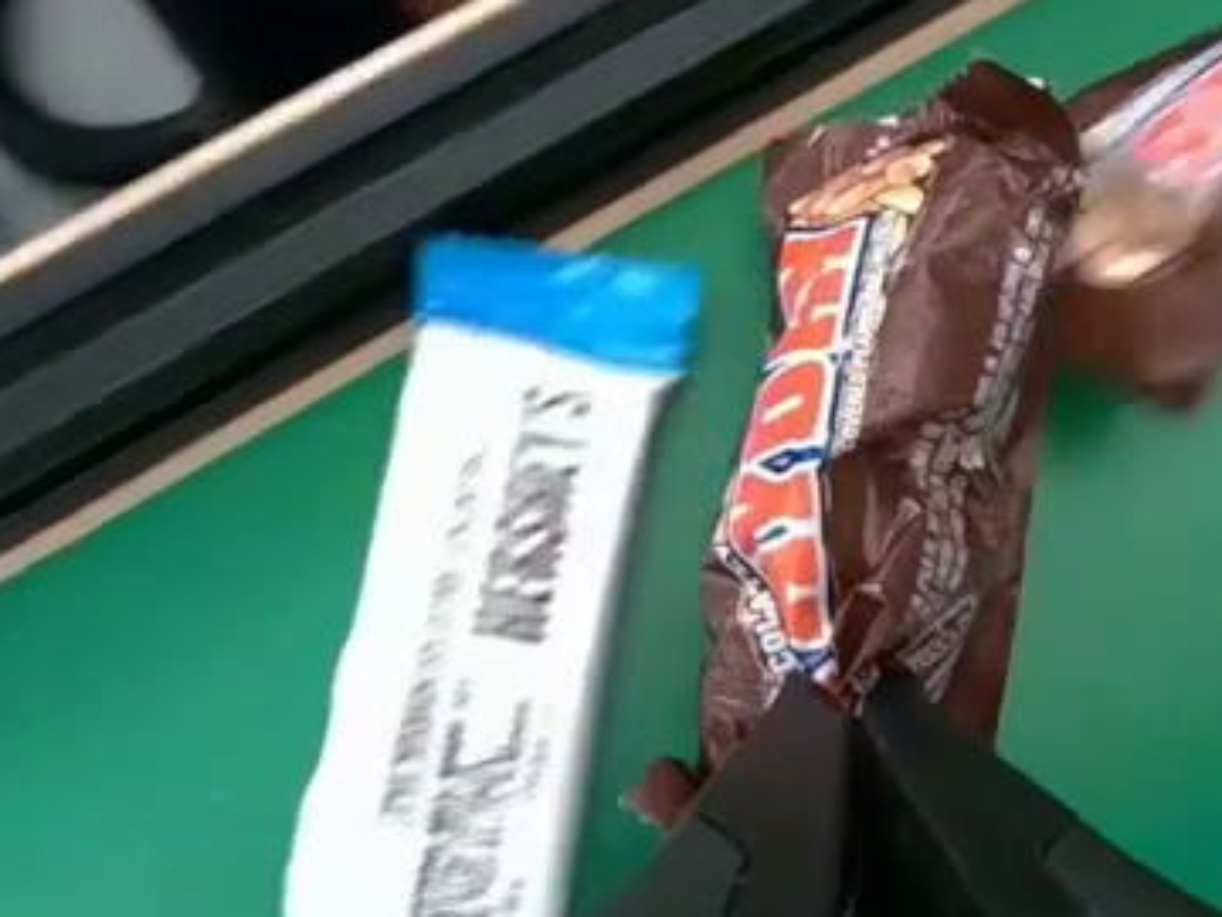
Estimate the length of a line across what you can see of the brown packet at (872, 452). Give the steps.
Physical span ≈ 3.1 cm
Opposite edges: (747, 426), (1029, 486)
Span in pixels = √((1029 − 747)² + (486 − 426)²) = 288 px
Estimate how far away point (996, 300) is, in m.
0.11
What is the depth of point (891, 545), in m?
0.10
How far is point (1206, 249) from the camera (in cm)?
11.8
